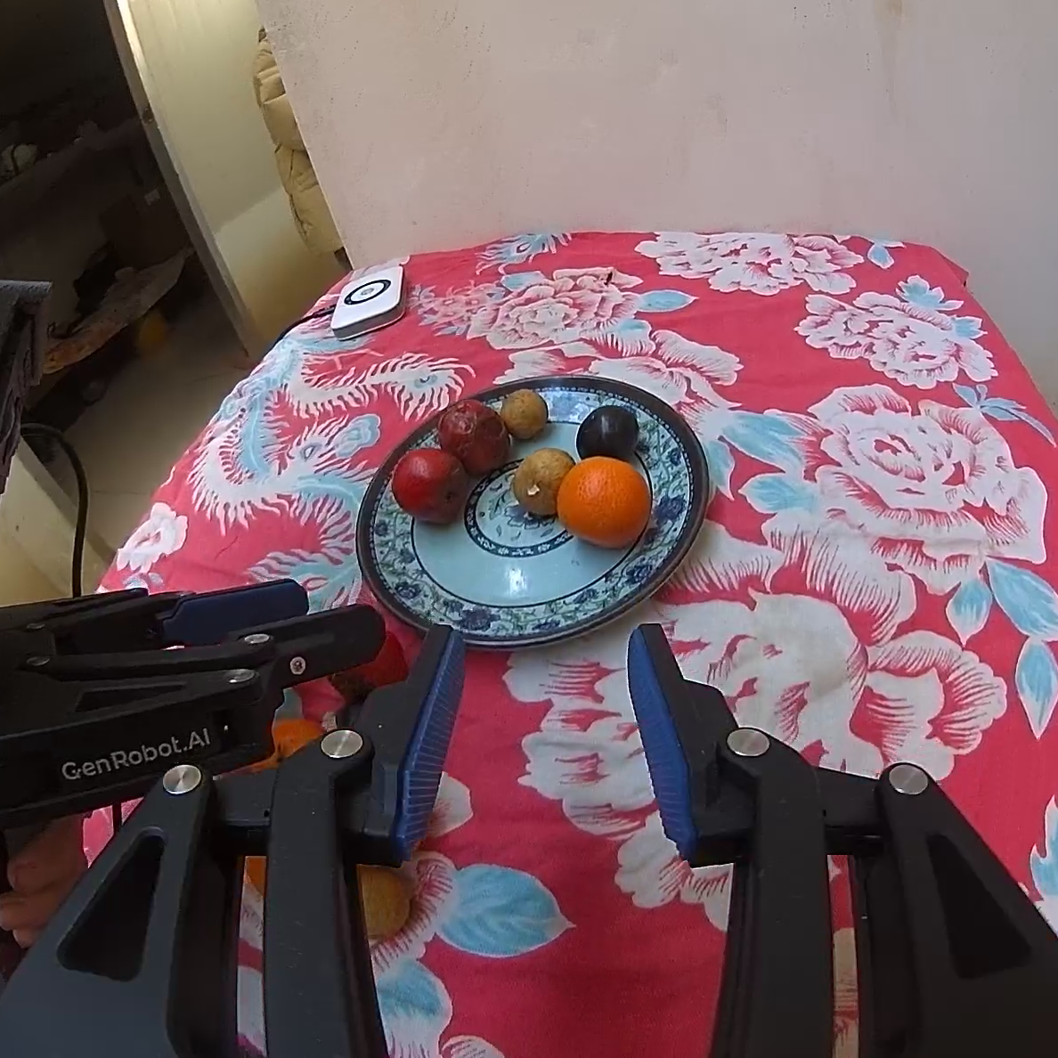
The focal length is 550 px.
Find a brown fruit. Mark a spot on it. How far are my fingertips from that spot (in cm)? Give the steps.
Where the fingertips would meet: pixel (554, 651), depth ≈ 12.9 cm
Brown fruit: pixel (540, 473), depth ≈ 21.1 cm
Ahead = object depth − fingertip depth = 21.1 − 12.9 = 8.2 cm
Right of the fingertips ≈ -0.5 cm
Down from the fingertips ≈ -4.7 cm
Straight-line distance = √(ahead² + right² + down²) = √(8.2² + (-0.5)² + (-4.7)²) = 9.5 cm
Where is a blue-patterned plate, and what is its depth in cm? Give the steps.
Position in the image: (500, 573)
Edge pixels: (368, 582), (697, 441)
Apparent size = √((697 − 368)² + (582 − 441)²) = 358 px
Actual size ≈ 14.6 cm
Depth = focal length × actual size / apparent size = 550 × 14.6 / 358 = 22.4 cm
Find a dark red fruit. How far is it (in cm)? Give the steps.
Position in the image: (431, 481)
Edge pixels: (393, 472), (466, 496)
Apparent size = √((466 − 393)² + (496 − 472)²) = 77 px
Actual size ≈ 3.3 cm
Depth = focal length × actual size / apparent size = 550 × 3.3 / 77 = 23.6 cm
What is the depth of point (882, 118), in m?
0.288
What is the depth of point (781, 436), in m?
0.237
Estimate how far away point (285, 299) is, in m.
1.454
